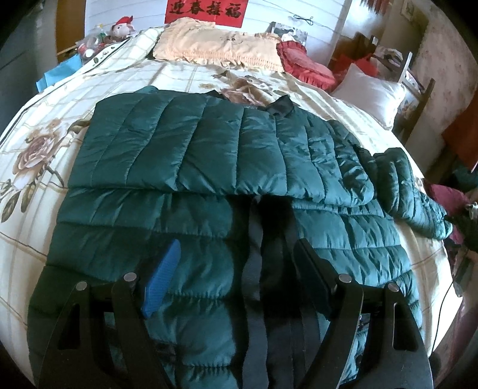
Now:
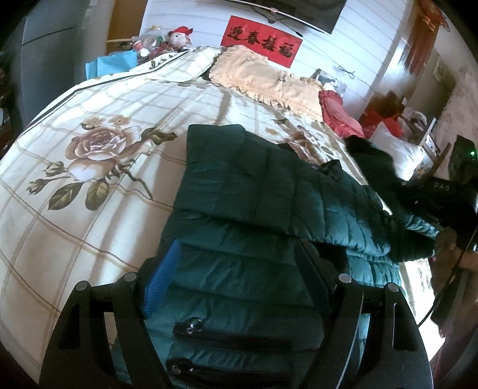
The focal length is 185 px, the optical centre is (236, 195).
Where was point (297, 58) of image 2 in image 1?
[247, 16]
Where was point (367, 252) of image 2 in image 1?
[332, 201]
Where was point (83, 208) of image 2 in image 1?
[19, 212]
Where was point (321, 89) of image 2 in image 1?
[279, 41]
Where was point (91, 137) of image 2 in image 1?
[30, 148]
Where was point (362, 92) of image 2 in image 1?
[326, 37]
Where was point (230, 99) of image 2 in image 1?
[164, 68]
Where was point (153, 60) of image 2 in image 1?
[95, 57]
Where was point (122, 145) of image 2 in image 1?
[51, 145]
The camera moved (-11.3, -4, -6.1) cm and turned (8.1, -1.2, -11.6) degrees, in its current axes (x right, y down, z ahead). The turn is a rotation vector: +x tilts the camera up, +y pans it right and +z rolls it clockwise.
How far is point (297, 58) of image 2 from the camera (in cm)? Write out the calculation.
Match in image 1: (247, 16)
Lens distortion: too large to triangulate
Estimated depth ≈ 92.0 cm
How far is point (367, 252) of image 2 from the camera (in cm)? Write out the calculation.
Match in image 1: (332, 201)
Lens distortion: too large to triangulate
Estimated depth ≈ 23.9 cm
